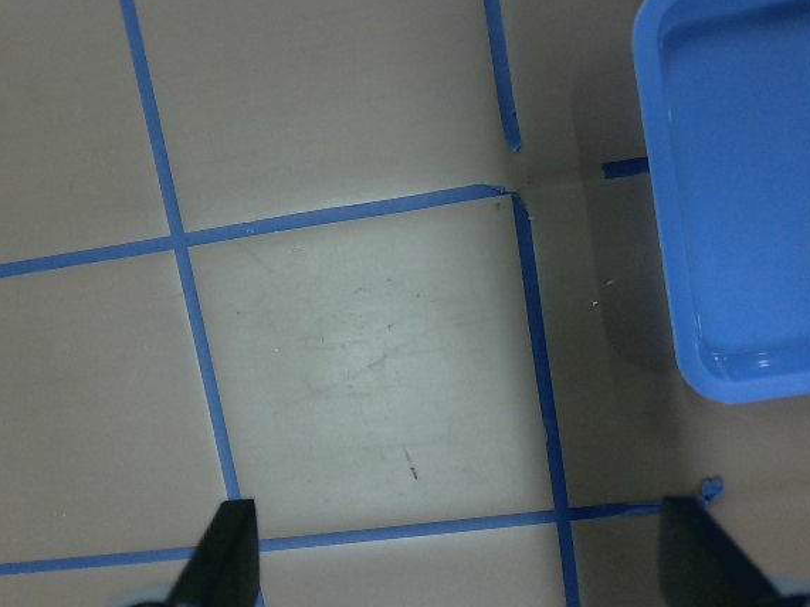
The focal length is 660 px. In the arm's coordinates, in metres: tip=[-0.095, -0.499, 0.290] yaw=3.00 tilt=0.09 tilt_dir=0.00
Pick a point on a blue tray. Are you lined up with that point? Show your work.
Blue tray: at (749, 43)
Going straight down, the gripper lands at: (470, 297)
Error right in the picture: about 0.175 m
Error up in the picture: about 0.163 m
Picture right, in the arm's axes = (cos(yaw), sin(yaw)) = (cos(3.00), sin(3.00)) = (-0.990, 0.141)
Picture up, in the arm's axes = (-sin(yaw), cos(yaw)) = (-0.141, -0.990)
Move = error right * picture right + error up * picture up = 0.175 * (-0.990, 0.141) + 0.163 * (-0.141, -0.990) = (-0.196, -0.137) m
Target = tip + move = (-0.095, -0.499) + (-0.196, -0.137) = (-0.291, -0.636) m
Length of the move = sqrt((-0.196)^2 + (-0.137)^2) = 0.239 m
Lined up (within 0.02 m)? 0.239 >= 0.02, so no
